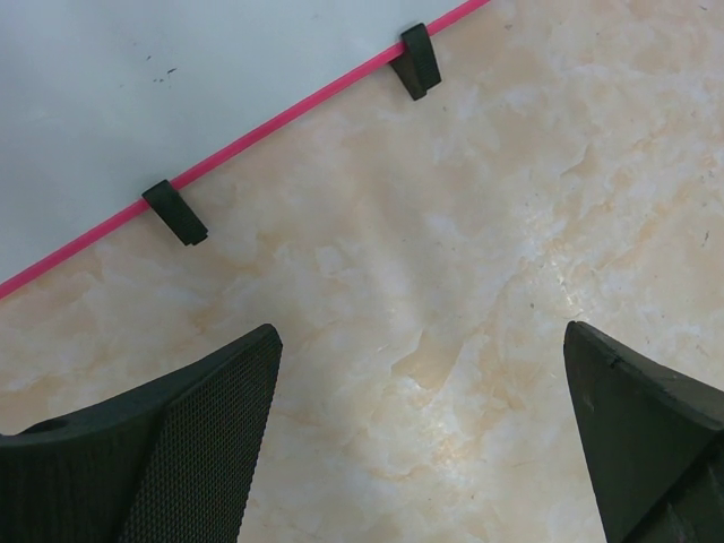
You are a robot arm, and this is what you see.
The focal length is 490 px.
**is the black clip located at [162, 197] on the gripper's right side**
No.

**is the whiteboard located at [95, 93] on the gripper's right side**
No.

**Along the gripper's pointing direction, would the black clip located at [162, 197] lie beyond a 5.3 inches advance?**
No.

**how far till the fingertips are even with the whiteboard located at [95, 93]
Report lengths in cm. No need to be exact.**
10 centimetres.

